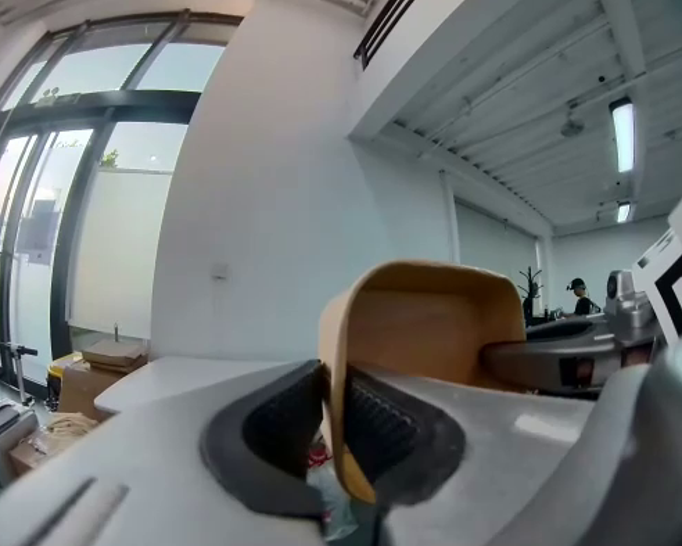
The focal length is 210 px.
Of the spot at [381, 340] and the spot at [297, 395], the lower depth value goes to the spot at [297, 395].
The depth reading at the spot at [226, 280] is 105.3 centimetres.
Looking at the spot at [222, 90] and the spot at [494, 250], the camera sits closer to the spot at [222, 90].
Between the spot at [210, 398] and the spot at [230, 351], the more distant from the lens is the spot at [230, 351].
